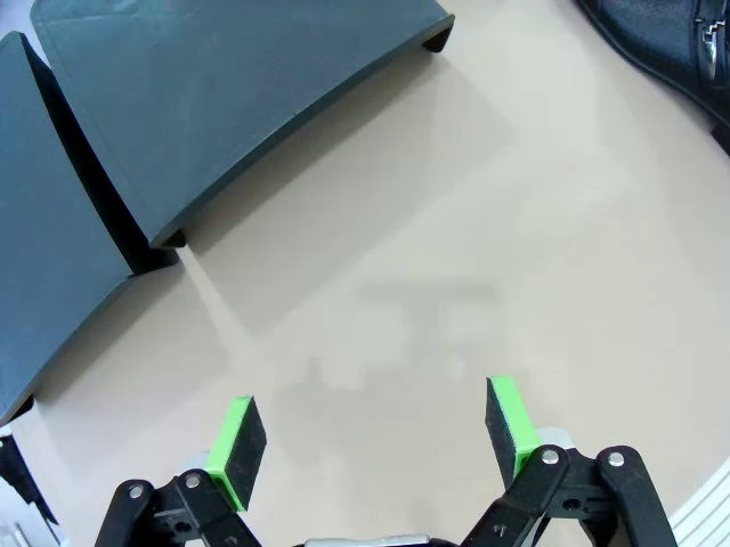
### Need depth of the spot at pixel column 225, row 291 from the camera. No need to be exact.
The spot at pixel column 225, row 291 sits about 10 in away.

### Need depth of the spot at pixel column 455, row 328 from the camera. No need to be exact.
The spot at pixel column 455, row 328 sits about 9 in away.

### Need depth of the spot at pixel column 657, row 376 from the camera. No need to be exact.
The spot at pixel column 657, row 376 sits about 9 in away.

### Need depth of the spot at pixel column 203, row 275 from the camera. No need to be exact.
The spot at pixel column 203, row 275 sits about 11 in away.

